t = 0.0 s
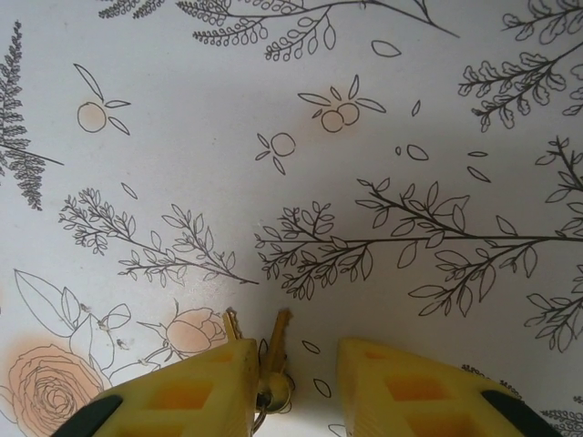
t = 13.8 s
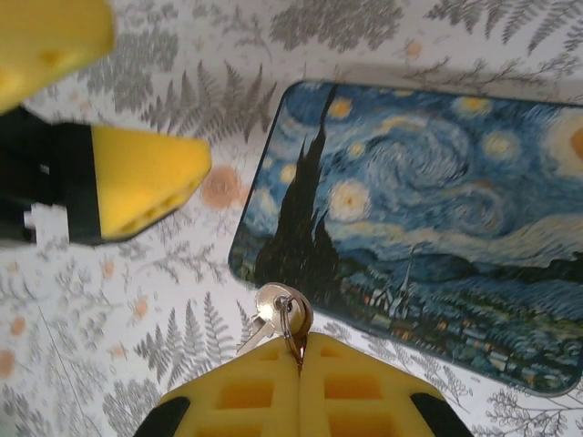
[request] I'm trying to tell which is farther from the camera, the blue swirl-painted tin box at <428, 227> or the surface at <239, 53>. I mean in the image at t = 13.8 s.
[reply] The surface at <239, 53> sits farther back.
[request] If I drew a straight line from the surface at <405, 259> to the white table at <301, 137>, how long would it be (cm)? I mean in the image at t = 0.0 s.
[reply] Best guess: 3.8 cm.
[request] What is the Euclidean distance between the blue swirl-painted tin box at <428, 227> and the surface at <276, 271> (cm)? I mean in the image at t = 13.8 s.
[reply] I get 8.2 cm.
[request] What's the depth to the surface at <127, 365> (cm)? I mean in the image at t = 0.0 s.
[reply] 10.5 cm from the camera.
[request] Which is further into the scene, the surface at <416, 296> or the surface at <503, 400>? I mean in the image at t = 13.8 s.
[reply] I think the surface at <503, 400>.
